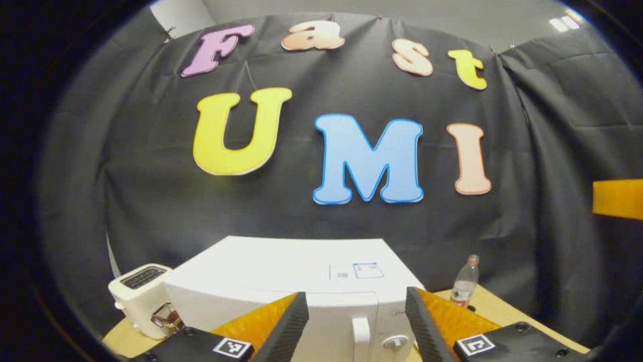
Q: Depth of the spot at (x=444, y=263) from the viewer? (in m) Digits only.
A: 0.614
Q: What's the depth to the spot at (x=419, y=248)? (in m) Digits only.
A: 0.630
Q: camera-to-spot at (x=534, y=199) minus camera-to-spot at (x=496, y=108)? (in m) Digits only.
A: -0.113
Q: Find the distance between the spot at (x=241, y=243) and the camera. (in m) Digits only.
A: 0.488
